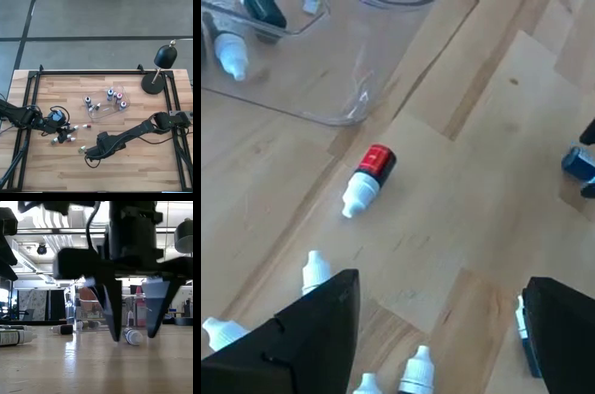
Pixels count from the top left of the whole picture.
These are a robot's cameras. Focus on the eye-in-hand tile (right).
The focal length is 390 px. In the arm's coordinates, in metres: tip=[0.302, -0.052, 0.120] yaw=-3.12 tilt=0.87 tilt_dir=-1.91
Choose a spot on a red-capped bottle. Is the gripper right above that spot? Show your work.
Red-capped bottle: pixel (368, 179)
Where the gripper would land: (345, 344)
Error right in the picture ≈ 0.001 m
Error up in the picture ≈ 0.090 m
Picture right, in the arm's axes = (cos(yaw), sin(yaw)) = (cos(-3.12), sin(-3.12)) = (-1.000, -0.022)
Picture up, in the arm's axes = (-sin(yaw), cos(yaw)) = (0.022, -1.000)
Move = error right * picture right + error up * picture up = 0.001 * (-1.000, -0.022) + 0.090 * (0.022, -1.000) = (0.001, -0.090) m
New position = tip + move = (0.302, -0.052) + (0.001, -0.090) = (0.303, -0.142) m
Distance to move = sqrt(0.001^2 + (-0.090)^2) = 0.090 m
Lined up (within 0.02 m)? 0.090 >= 0.02, so no
